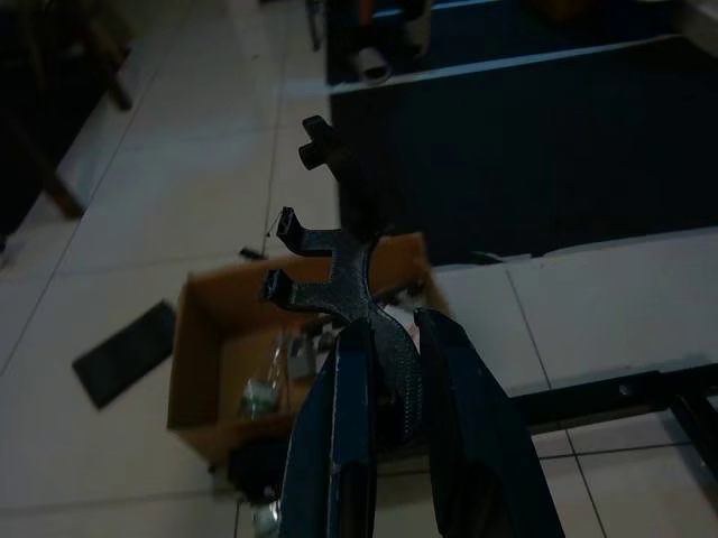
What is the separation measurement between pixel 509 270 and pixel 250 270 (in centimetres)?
54.0

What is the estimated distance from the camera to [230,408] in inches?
32.95

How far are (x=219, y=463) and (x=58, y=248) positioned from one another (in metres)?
0.786

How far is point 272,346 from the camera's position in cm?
90.5

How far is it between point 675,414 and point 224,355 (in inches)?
30.51

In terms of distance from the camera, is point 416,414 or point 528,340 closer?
point 416,414

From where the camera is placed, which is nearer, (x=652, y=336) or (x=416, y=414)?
(x=416, y=414)

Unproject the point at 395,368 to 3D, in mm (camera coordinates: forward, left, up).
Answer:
(96, -7, -21)

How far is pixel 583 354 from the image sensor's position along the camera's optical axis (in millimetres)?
848

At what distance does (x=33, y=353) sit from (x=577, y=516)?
1.092 meters

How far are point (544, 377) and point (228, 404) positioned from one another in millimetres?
583

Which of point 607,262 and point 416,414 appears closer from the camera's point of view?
point 416,414

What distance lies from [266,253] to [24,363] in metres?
0.558

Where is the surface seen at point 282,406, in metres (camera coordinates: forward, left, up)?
(0.820, 0.141, -0.249)

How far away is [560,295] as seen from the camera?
926 millimetres

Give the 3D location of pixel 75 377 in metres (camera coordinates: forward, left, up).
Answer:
(0.933, 0.584, -0.224)

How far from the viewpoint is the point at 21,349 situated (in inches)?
39.04

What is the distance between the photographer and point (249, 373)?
87.5cm

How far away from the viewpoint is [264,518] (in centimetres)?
65.6

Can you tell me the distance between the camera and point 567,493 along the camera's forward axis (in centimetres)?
71.7

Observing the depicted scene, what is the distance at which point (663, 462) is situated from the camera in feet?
2.395
